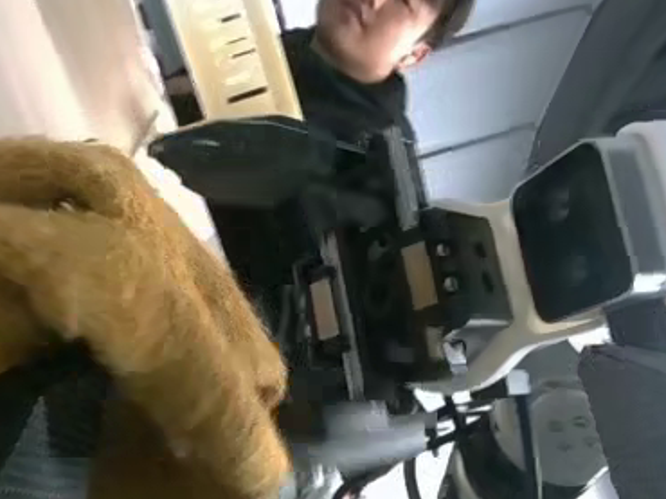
The estimated depth of point [492, 278] from the camera is 201 millimetres.
Measured from the camera, point [78, 15] is 384 millimetres away.
Point [294, 181] is at a depth of 200 millimetres.
A string stretched from point [189, 426] to point [78, 15] would measure 351 millimetres.
